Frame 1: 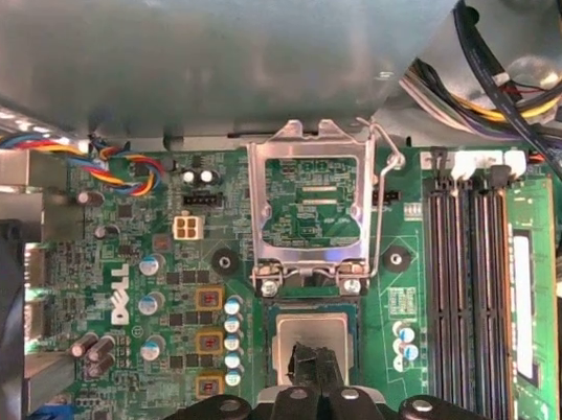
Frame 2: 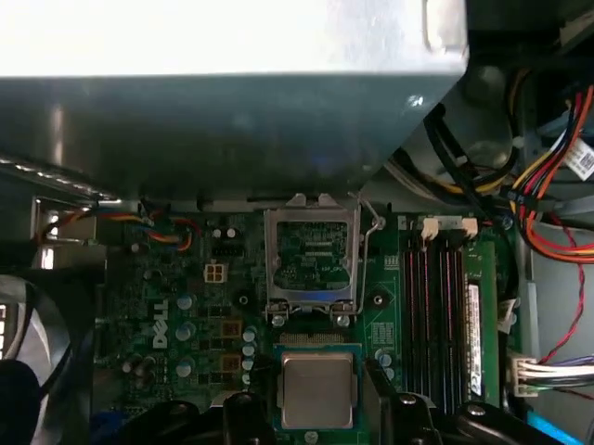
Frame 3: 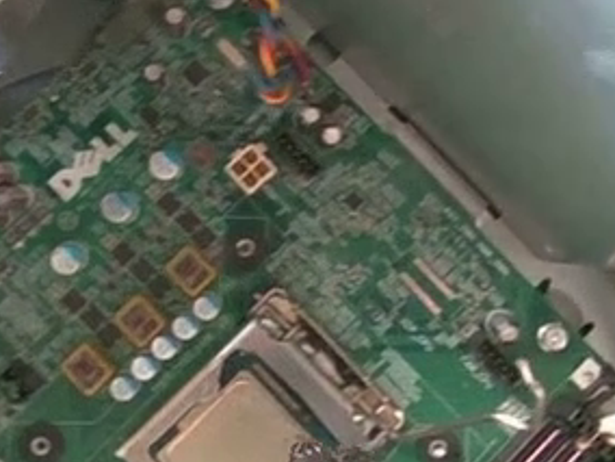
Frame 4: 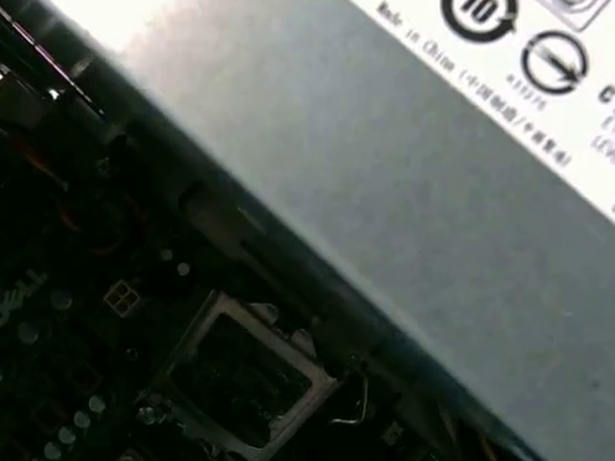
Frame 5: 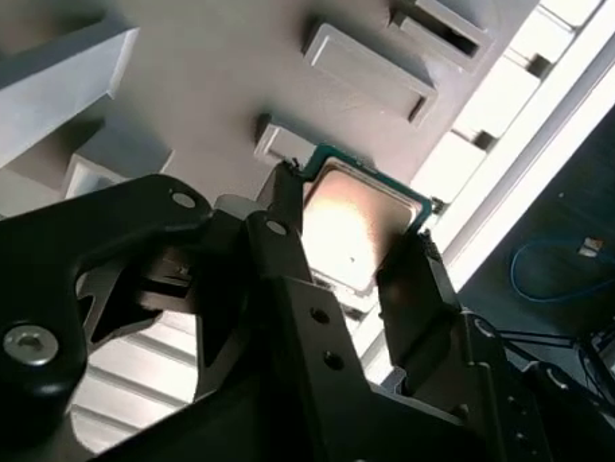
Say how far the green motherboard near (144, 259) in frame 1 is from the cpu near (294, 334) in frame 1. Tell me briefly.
That's roughly 7.1 centimeters.
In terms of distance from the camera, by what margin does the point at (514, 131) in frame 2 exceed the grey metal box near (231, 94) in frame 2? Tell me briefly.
About 12.3 centimeters further away.
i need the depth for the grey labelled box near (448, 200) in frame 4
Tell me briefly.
Close to 4.2 centimeters.
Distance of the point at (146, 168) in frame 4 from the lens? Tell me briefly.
18.9 centimeters, roughly.
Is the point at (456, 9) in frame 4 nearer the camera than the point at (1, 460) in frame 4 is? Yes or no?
yes
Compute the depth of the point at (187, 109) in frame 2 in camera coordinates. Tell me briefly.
Looks like 8.8 centimeters.
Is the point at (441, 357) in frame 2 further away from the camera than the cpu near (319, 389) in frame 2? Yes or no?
yes
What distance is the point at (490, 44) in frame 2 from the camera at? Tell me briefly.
Looks like 22.6 centimeters.
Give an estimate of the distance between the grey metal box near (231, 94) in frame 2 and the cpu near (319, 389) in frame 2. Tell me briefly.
About 12.5 centimeters, straight-line.
